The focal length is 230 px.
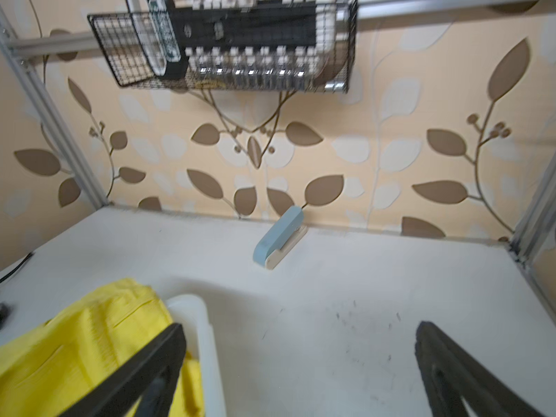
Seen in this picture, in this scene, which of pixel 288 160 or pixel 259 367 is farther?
pixel 288 160

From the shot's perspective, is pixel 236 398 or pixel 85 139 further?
pixel 85 139

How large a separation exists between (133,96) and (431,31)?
2.105ft

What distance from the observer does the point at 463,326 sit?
339 mm

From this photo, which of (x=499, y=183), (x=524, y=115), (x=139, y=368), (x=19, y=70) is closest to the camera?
(x=139, y=368)

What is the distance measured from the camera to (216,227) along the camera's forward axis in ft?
2.147

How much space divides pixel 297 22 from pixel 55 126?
2.603 feet

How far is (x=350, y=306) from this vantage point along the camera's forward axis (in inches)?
15.65

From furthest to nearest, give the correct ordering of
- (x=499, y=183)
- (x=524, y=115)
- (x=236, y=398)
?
(x=499, y=183), (x=524, y=115), (x=236, y=398)

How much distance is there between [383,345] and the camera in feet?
1.106

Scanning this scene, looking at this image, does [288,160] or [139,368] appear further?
[288,160]

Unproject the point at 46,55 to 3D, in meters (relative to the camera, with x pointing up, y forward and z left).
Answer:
(0.352, 0.618, 0.569)

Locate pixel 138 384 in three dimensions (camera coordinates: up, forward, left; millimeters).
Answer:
(-50, 76, 42)

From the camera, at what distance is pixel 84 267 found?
598 mm

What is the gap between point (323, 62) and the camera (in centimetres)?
28.1

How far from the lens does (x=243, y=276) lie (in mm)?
493

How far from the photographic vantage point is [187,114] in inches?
22.47

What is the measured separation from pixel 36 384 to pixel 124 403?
1.059ft

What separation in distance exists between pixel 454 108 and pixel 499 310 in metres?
0.324

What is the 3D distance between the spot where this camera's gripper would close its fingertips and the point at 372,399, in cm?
28.5

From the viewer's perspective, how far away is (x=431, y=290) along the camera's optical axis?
39.6 cm

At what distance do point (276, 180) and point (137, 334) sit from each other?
0.383m

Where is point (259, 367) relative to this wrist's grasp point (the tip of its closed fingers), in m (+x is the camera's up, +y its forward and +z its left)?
(-0.165, 0.249, 0.033)

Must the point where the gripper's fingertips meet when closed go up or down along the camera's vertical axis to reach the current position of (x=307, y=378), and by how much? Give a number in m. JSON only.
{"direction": "down", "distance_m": 0.169}

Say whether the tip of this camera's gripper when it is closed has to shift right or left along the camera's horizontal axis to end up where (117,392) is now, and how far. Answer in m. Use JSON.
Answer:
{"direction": "left", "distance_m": 0.052}

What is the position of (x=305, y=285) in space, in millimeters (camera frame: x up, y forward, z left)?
(-137, 447, -55)

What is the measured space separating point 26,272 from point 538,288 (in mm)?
1116
